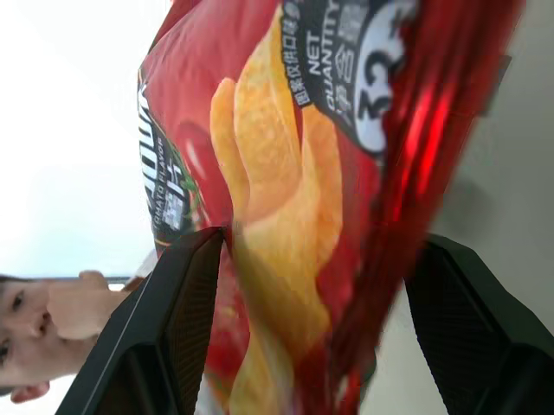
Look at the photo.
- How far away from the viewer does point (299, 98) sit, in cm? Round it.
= 7
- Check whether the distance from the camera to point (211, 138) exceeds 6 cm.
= yes
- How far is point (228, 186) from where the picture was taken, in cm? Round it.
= 10
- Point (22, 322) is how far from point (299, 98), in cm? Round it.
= 50
